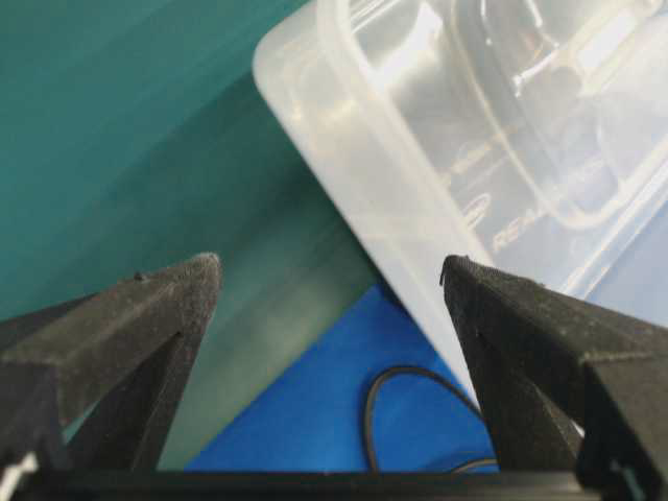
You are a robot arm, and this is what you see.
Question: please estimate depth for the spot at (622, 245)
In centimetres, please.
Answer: 33.2 cm

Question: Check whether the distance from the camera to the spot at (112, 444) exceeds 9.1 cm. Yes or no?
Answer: yes

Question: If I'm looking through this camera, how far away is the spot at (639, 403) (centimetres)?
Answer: 8.7 cm

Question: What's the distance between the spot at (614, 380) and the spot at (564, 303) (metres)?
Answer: 0.033 m

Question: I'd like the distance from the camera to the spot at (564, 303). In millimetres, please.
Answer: 121 mm

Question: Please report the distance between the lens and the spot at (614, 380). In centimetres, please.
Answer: 8.9 cm

